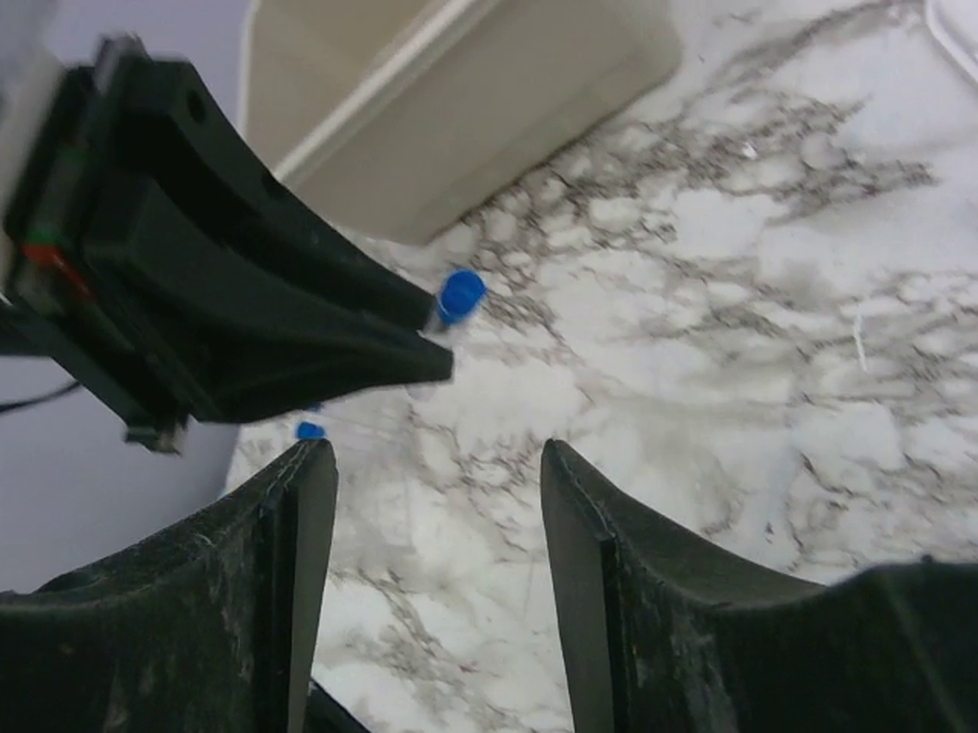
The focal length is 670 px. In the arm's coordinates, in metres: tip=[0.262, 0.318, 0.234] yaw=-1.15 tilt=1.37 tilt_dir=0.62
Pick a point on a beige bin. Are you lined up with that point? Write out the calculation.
Beige bin: pixel (413, 98)
Where the gripper would land, going straight down: (790, 551)
Gap right in the image ≈ -0.106 m
Gap up in the image ≈ 0.241 m
Image right, in the arm's axes = (cos(yaw), sin(yaw)) = (cos(-1.15), sin(-1.15)) = (0.408, -0.913)
Image up, in the arm's axes = (-sin(yaw), cos(yaw)) = (0.913, 0.408)
Move = gap right × image right + gap up × image up = -0.106 × (0.408, -0.913) + 0.241 × (0.913, 0.408) = (0.177, 0.195) m
New position = tip + move = (0.262, 0.318) + (0.177, 0.195) = (0.439, 0.513) m
Length of the move = √(0.177² + 0.195²) = 0.263 m
Lined up (within 0.02 m)? 0.263 ≥ 0.02, so no
